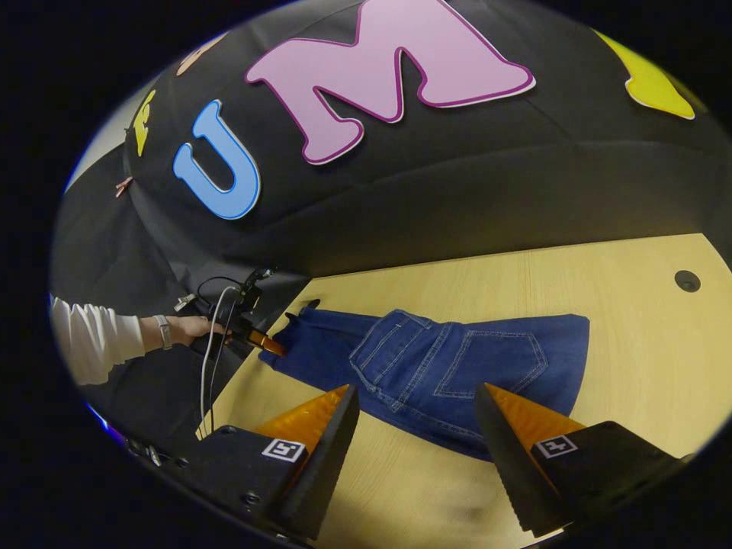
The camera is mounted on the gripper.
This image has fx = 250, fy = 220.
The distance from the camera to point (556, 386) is sixteen centimetres.
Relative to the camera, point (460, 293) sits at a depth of forty-two centimetres.
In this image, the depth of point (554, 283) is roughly thirty centimetres.
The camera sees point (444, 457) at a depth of nineteen centimetres.
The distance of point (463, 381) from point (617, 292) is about twenty-seven centimetres.
